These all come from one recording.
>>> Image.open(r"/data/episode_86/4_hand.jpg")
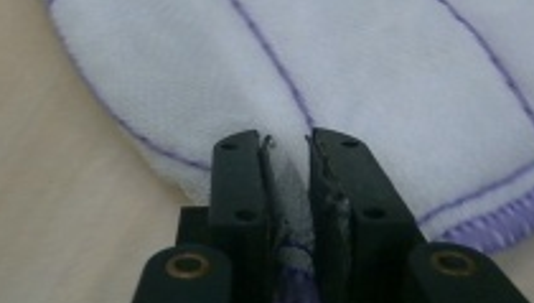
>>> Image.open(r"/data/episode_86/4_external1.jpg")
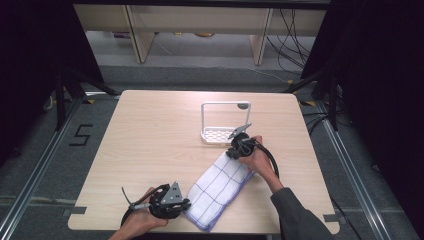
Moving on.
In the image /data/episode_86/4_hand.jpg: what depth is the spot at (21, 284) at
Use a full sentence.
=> The distance between the lens and the spot at (21, 284) is 11.5 cm.
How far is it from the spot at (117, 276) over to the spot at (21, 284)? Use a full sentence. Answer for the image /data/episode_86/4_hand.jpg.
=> The Euclidean distance from the spot at (117, 276) to the spot at (21, 284) measures 2.2 cm.
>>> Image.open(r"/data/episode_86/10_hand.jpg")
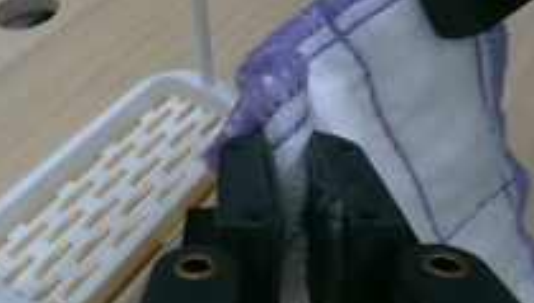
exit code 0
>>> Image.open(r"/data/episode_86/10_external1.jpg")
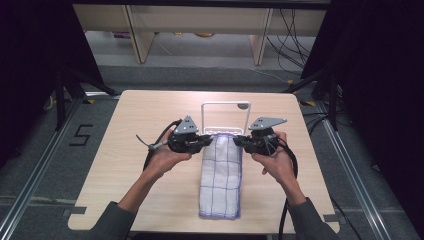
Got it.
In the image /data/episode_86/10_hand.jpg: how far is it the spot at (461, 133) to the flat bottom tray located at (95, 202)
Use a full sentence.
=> The segment joining the spot at (461, 133) and the flat bottom tray located at (95, 202) has a length of 18.3 cm.
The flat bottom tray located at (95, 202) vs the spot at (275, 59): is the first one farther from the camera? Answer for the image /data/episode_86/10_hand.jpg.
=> Yep
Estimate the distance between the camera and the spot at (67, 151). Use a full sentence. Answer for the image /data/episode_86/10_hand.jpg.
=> The camera is separated from the spot at (67, 151) by 27.8 cm.
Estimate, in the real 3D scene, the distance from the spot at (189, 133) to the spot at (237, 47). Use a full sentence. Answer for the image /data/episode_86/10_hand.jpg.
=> A straight line from the spot at (189, 133) to the spot at (237, 47) would be 9.6 cm long.
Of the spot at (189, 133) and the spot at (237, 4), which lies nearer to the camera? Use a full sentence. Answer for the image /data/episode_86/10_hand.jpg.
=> Between the spot at (189, 133) and the spot at (237, 4), the one that comes first in depth is the spot at (189, 133).
